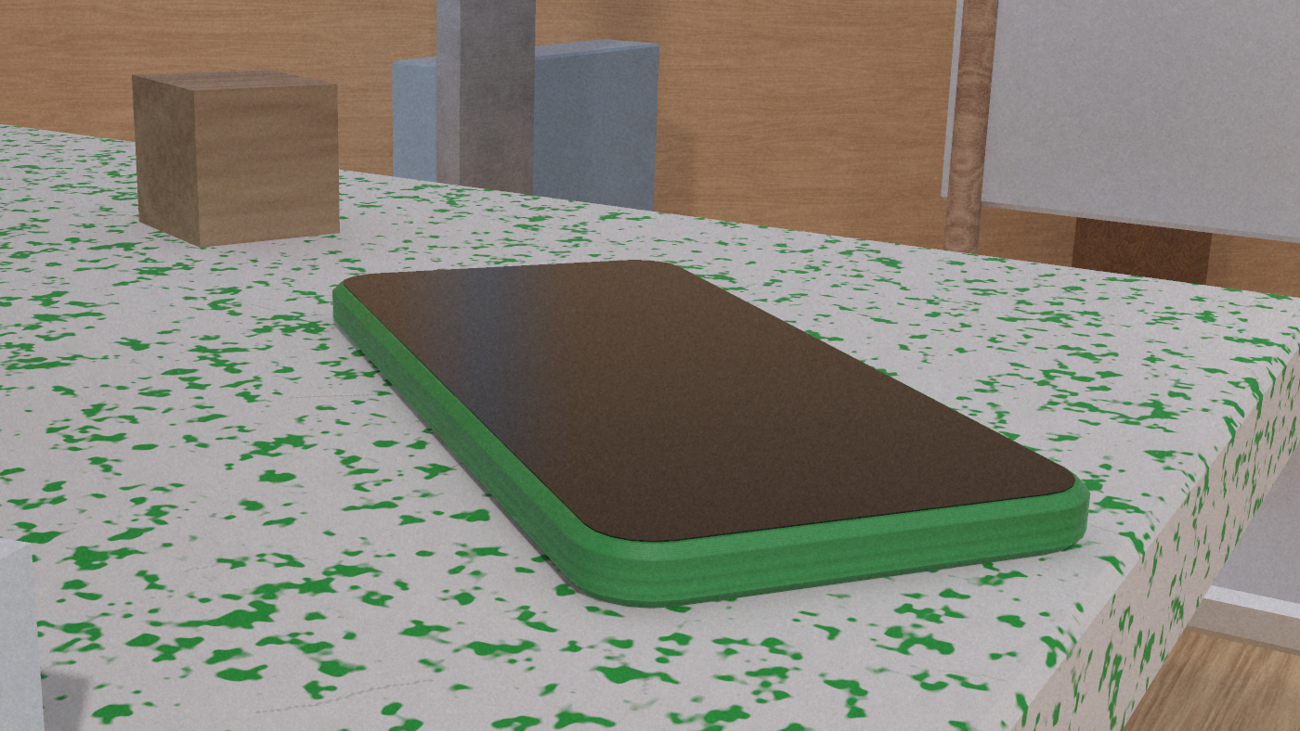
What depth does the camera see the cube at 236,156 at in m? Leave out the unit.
0.377

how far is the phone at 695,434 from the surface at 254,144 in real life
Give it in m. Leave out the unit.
0.188

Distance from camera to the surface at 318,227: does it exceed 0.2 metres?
Yes

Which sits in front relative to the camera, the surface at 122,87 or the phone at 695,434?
phone at 695,434

